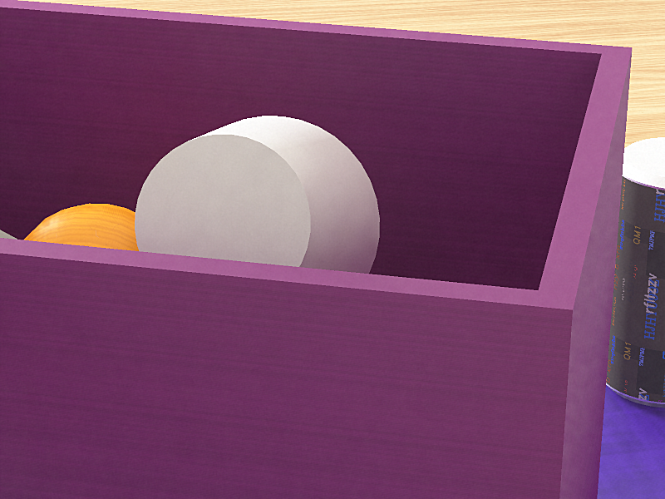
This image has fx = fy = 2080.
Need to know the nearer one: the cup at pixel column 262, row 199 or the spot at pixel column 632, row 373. cup at pixel column 262, row 199
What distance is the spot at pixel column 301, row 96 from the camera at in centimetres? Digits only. 87.7
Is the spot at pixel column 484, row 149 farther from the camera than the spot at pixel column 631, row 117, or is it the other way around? spot at pixel column 631, row 117
